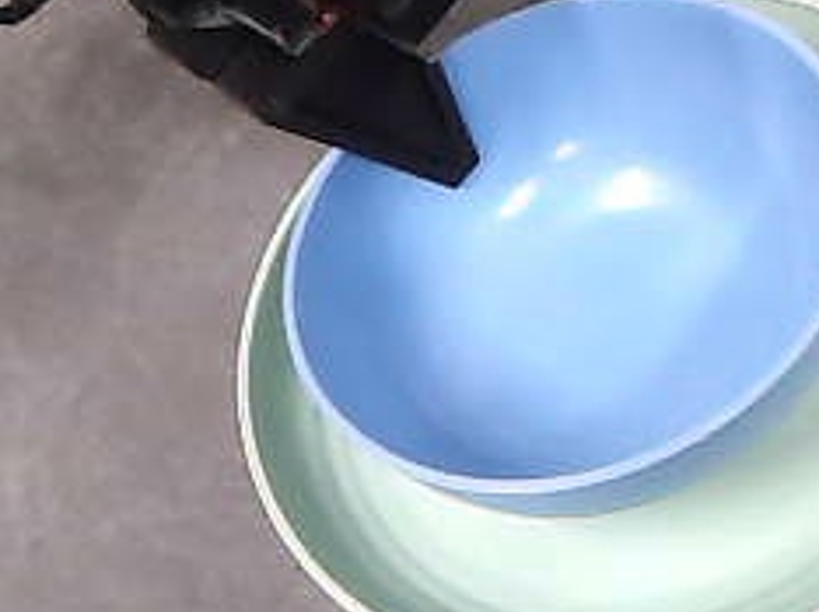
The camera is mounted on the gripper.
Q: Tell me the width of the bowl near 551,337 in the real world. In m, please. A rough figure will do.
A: 0.13 meters
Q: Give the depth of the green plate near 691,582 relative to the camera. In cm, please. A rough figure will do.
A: 38 centimeters
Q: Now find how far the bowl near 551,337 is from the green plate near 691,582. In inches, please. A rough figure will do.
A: 3 inches
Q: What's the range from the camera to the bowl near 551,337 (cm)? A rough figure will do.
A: 41 centimeters
